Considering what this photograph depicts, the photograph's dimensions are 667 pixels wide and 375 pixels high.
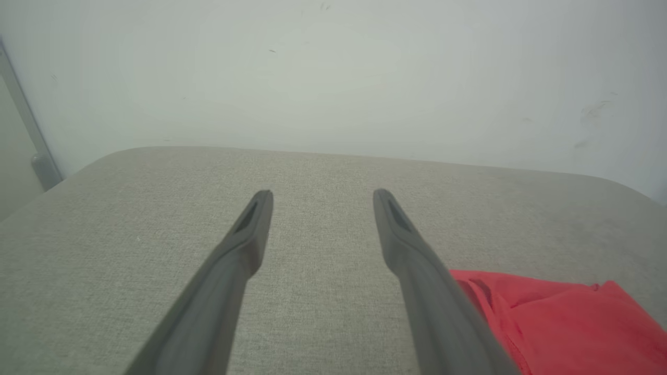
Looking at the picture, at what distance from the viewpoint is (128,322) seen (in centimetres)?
19.3

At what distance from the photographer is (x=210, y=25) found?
0.532 metres

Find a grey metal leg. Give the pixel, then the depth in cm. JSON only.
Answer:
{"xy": [47, 171], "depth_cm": 66.6}

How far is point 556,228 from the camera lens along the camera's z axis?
338 millimetres

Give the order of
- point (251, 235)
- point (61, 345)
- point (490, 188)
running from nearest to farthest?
1. point (251, 235)
2. point (61, 345)
3. point (490, 188)

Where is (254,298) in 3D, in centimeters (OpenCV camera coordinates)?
(-6.7, 10.4, 21.9)

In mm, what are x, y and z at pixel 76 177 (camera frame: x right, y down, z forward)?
(-385, 0, 372)

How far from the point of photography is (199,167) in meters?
0.408

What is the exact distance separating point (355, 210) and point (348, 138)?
361 millimetres

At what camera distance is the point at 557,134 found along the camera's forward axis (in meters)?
0.674

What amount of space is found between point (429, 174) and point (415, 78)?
10.76 inches

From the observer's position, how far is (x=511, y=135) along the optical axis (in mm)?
674

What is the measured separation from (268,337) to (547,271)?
29.6 cm

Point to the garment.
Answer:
(563, 322)

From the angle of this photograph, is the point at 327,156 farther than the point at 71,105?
No

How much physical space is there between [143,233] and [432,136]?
63.8 centimetres

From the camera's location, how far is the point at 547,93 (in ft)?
2.039

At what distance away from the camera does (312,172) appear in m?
0.420

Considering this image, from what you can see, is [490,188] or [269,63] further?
[269,63]
